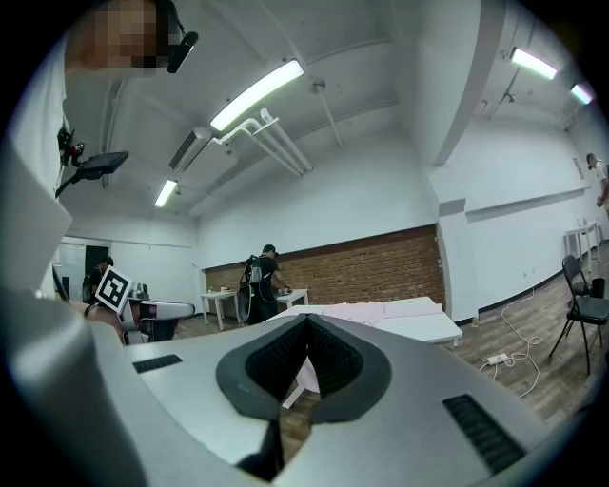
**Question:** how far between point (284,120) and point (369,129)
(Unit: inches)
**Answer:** About 53.6 inches.

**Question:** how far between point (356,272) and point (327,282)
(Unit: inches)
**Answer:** About 18.9 inches.

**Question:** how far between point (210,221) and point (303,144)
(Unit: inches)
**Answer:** About 126.9 inches.

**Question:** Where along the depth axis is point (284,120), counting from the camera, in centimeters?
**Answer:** About 170.3 centimeters.

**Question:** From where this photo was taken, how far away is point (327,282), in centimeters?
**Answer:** About 222.9 centimeters.

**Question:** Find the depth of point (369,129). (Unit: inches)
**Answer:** About 73.4 inches.

